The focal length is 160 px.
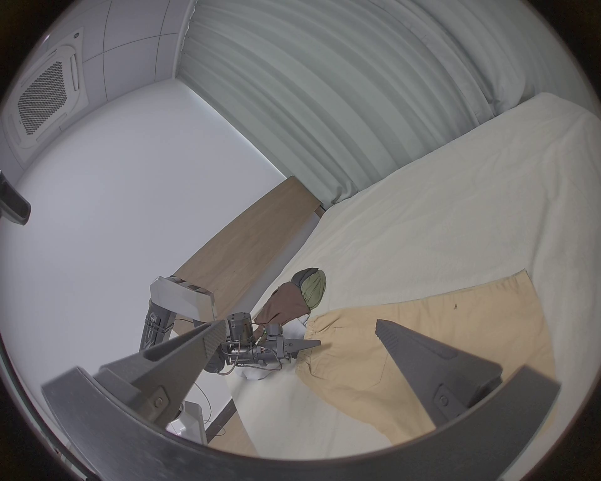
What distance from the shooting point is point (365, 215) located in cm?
80.5

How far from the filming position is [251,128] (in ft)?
4.168

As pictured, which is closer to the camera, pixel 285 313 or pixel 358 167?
pixel 285 313

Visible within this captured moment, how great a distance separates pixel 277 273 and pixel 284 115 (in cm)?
124.0

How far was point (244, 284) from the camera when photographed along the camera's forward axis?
99.1 cm

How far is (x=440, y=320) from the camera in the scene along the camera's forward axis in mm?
197

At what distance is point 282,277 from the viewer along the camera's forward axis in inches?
37.82

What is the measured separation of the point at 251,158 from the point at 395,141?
1.192 m

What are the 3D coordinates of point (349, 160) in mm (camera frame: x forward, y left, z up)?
(1133, -378, 614)

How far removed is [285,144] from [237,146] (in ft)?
1.556

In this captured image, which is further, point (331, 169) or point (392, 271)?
point (331, 169)

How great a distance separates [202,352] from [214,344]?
0.014 meters

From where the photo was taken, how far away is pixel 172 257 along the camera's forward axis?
0.857 metres

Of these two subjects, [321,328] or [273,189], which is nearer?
[321,328]

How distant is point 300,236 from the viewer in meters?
1.320

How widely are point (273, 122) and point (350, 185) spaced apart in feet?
2.756

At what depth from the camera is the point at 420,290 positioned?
0.287 metres

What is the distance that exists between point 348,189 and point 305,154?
0.470m

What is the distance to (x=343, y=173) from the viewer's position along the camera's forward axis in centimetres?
124.1

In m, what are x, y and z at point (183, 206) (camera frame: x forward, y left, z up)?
(0.976, 0.811, 0.242)

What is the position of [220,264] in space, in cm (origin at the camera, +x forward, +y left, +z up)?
(95.5, 49.9, -14.6)

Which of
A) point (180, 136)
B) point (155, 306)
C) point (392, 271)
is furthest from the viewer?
point (180, 136)

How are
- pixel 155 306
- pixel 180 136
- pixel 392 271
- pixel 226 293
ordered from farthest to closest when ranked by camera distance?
pixel 180 136
pixel 226 293
pixel 392 271
pixel 155 306
